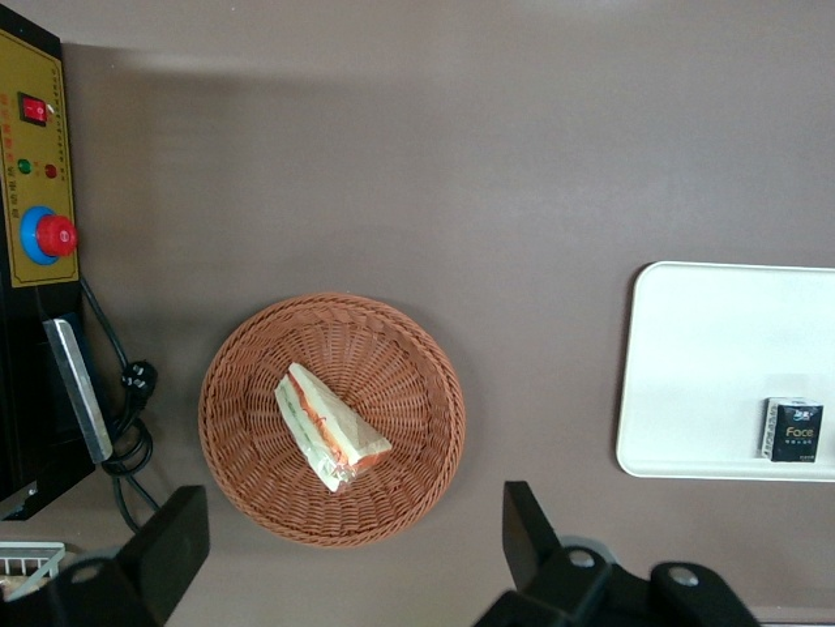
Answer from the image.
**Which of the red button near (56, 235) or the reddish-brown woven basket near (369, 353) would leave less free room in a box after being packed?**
the reddish-brown woven basket

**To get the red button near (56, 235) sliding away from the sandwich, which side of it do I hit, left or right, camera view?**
right

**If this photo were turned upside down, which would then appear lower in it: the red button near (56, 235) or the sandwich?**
the red button

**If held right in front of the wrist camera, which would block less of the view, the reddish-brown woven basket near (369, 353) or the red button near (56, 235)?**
the red button

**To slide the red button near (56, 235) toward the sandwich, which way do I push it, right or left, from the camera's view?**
right

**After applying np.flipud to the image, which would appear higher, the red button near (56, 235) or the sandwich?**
the sandwich

